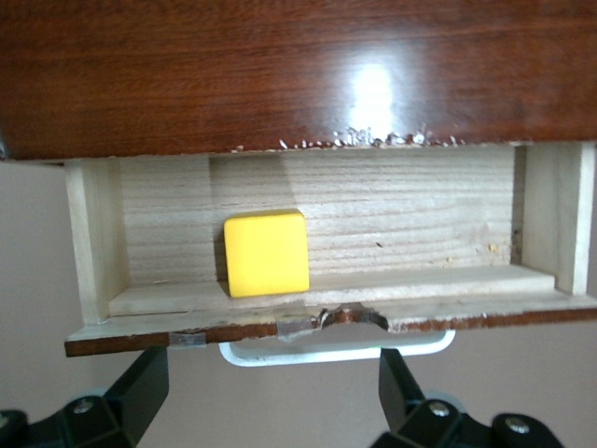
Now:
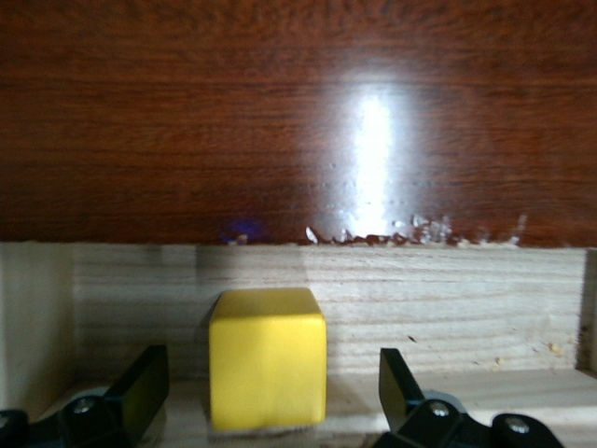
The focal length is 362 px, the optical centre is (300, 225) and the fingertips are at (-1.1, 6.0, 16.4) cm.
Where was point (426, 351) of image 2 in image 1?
[391, 254]
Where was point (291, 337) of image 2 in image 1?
[281, 229]
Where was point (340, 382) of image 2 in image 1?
[325, 277]
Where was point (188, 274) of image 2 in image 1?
[206, 202]
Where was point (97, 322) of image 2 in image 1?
[142, 241]
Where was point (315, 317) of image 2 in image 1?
[297, 215]
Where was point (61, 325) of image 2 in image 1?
[118, 241]
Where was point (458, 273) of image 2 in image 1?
[412, 192]
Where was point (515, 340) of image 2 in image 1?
[461, 243]
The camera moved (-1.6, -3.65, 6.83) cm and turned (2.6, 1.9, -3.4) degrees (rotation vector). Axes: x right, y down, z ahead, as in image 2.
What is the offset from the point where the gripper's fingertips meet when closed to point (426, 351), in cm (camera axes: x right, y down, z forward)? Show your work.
Same point in image 1: (391, 254)
Lens distortion: small
With the camera's turn undone = (391, 254) rotated by (-2.6, -1.9, 3.4) degrees = (376, 275)
Disparity in y = 275 - 351 = -76 px
Pixels from centre = 275 - 225 = 50 px
Depth = (focal length * move down - pixels from centre * move ahead) / disparity = (362 * (-3.65) - 50 * 6.83) / (-76) = (-1321.3 - 341.5) / (-76) = -1662.8 / (-76) = 21.9 cm
Right of the camera = (x - centre x) * depth / focal length = (426 - 300) * 21.9 / 362 = 7.6 cm
Down from the camera = (y - centre y) * depth / focal length = (351 - 225) * 21.9 / 362 = 7.6 cm
From the fingertips = (right, down, depth) - fingertips = (7.6, 7.6, 21.9) - (-1.1, 6.0, 16.4) = (8.7, 1.6, 5.5) cm
Would the fingertips close on that exact spot? no
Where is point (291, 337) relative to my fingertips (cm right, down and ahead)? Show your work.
Same point in image 1: (281, 229)
Lens distortion: small
With the camera's turn undone = (281, 229) rotated by (-2.6, -1.9, 3.4) degrees = (268, 244)
Disparity in y = 244 - 337 = -93 px
Pixels from centre = 244 - 225 = 19 px
Depth = (focal length * move down - pixels from centre * move ahead) / disparity = (362 * (-3.65) - 19 * 6.83) / (-93) = (-1321.3 - 129.77) / (-93) = -1451.07 / (-93) = 15.6 cm
Right of the camera = (x - centre x) * depth / focal length = (291 - 300) * 15.6 / 362 = -0.4 cm
Down from the camera = (y - centre y) * depth / focal length = (337 - 225) * 15.6 / 362 = 4.8 cm
From the fingertips = (right, down, depth) - fingertips = (-0.4, 4.8, 15.6) - (-1.1, 6.0, 16.4) = (0.7, -1.2, -0.8) cm
Would the fingertips close on that exact spot? maybe
